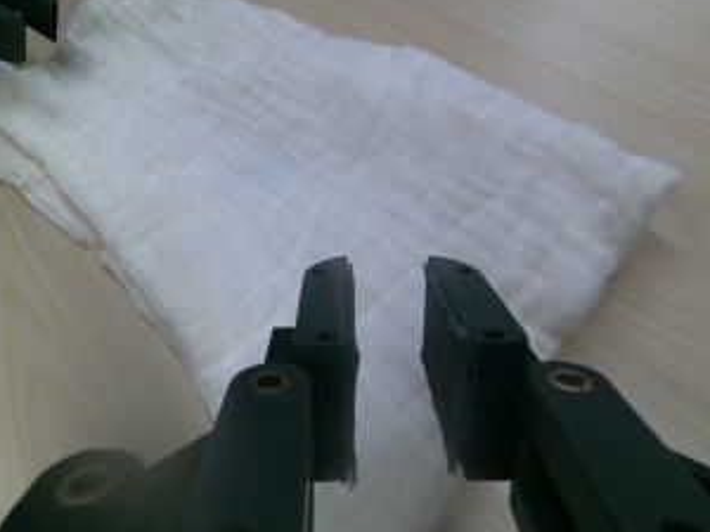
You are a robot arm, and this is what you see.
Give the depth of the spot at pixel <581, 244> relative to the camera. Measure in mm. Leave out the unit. 152
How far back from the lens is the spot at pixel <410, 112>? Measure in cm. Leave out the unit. 19.1
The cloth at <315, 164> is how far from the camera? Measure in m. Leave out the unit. 0.192
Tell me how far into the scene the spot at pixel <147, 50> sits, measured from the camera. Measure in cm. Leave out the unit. 25.1
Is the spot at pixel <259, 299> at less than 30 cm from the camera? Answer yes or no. Yes
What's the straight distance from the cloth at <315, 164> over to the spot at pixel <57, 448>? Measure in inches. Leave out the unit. 5.0
